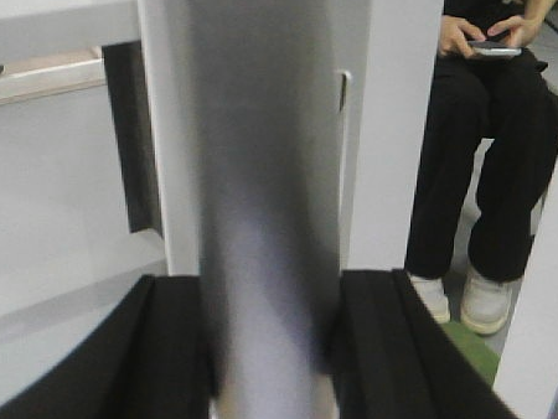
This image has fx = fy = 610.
distance from camera to the surface at <93, 382> (millimeters): 79
the surface at <363, 301> depth from viewpoint (millimeters): 98
direct distance the surface at <186, 81>–the surface at <93, 382> (millimeters): 41
the surface at <543, 306> observed depth (millimeters): 422
distance from the surface at <363, 301> to the surface at <408, 414> (millimeters): 23
depth reading for the surface at <9, 405> (millimeters): 75
range to the surface at <186, 81> (millimeters): 83
